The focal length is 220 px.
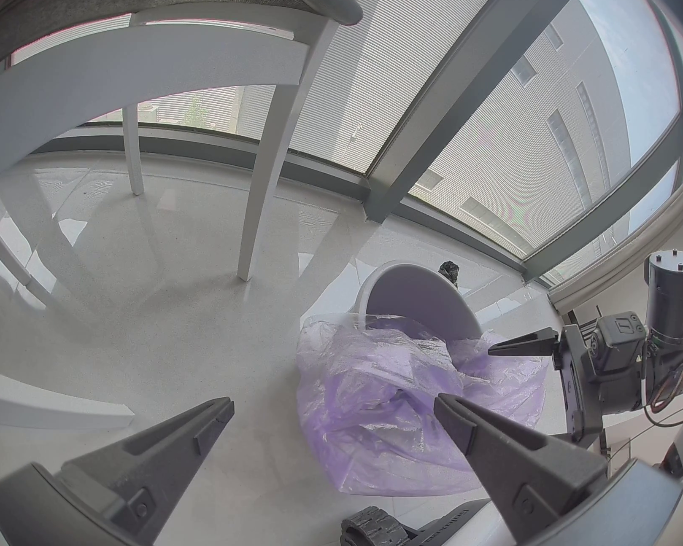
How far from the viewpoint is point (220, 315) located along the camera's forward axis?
350 mm

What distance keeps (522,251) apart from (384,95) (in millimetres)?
1387

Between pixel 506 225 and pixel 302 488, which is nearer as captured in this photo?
pixel 302 488

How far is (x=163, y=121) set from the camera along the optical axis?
0.451m

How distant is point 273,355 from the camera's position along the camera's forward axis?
14.05 inches

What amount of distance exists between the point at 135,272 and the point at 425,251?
2.784 ft

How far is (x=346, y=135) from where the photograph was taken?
622 millimetres

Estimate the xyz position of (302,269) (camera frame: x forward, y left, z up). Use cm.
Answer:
(49.3, 8.9, 0.9)

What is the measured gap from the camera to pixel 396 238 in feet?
2.449

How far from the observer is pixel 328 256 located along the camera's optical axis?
1.809ft

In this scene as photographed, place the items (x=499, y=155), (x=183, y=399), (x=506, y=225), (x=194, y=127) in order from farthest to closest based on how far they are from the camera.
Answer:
(x=506, y=225)
(x=499, y=155)
(x=194, y=127)
(x=183, y=399)

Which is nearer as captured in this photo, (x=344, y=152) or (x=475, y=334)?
(x=475, y=334)

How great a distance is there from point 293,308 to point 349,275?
0.183 meters

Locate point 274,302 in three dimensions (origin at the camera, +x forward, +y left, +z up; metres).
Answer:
(0.416, 0.132, -0.057)

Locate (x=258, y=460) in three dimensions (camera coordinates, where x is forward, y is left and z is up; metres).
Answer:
(0.249, 0.124, -0.284)

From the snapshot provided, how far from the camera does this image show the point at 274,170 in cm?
24.0

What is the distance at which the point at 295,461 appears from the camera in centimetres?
27.2

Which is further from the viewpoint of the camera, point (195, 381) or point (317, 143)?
point (317, 143)

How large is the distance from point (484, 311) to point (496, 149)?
631 millimetres

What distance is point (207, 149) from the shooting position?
1.669ft

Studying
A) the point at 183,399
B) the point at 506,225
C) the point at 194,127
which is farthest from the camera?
the point at 506,225

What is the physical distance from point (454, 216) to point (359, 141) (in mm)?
593

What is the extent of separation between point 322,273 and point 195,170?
457 millimetres
